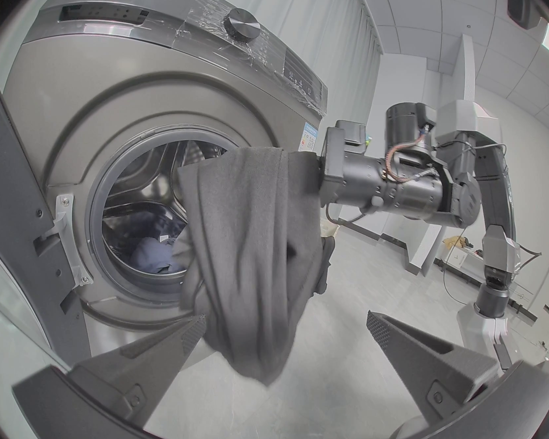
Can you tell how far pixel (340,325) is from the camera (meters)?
Approximately 0.683 meters.
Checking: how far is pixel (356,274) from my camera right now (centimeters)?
It's roughly 118.5 centimeters from the lens.
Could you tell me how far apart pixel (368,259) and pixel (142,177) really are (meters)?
They're about 1.794 meters apart.
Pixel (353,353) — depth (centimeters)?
53.3 centimeters, roughly.
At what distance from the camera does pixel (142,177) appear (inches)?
15.6 inches.
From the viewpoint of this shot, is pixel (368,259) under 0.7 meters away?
no
